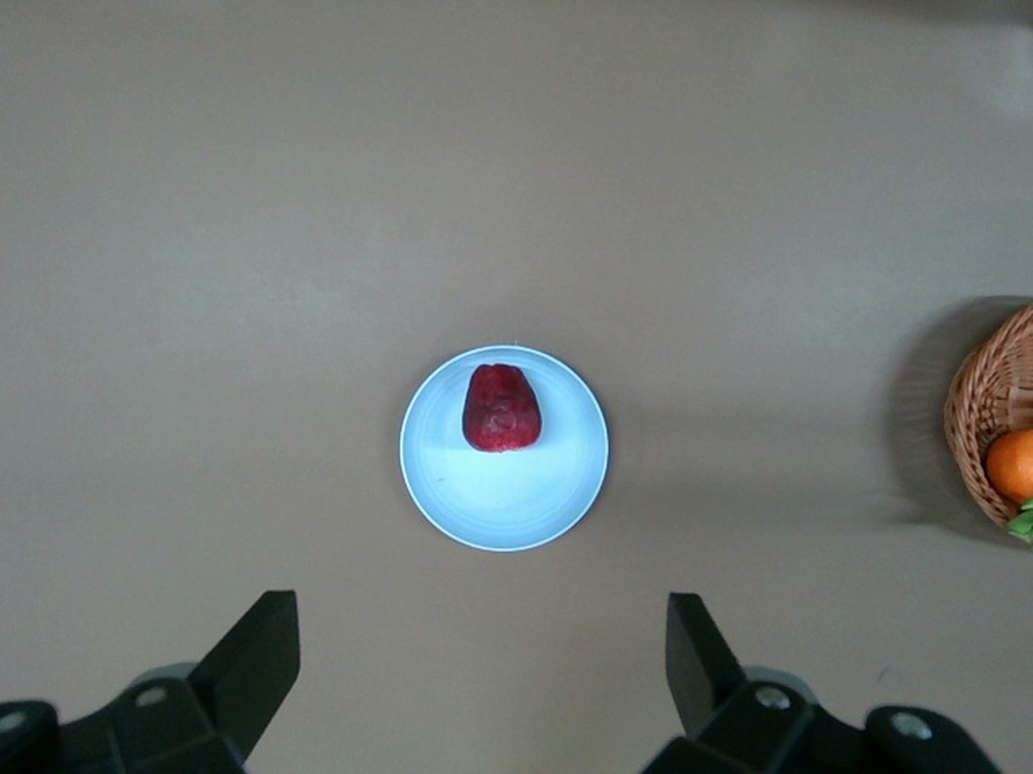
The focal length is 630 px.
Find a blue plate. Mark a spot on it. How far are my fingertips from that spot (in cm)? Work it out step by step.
Where the fingertips would meet: pixel (482, 630), depth ≈ 16.4 cm
Blue plate: pixel (504, 500), depth ≈ 61.8 cm
Forward = object depth - fingertip depth = 61.8 - 16.4 = 45.4 cm
Right of the fingertips ≈ -0.7 cm
Down from the fingertips ≈ 4.3 cm
Distance = √(forward² + right² + down²) = √(45.4² + (-0.7)² + 4.3²) = 45.6 cm
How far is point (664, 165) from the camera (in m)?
0.602
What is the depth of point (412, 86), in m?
0.590
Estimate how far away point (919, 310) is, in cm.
61.9
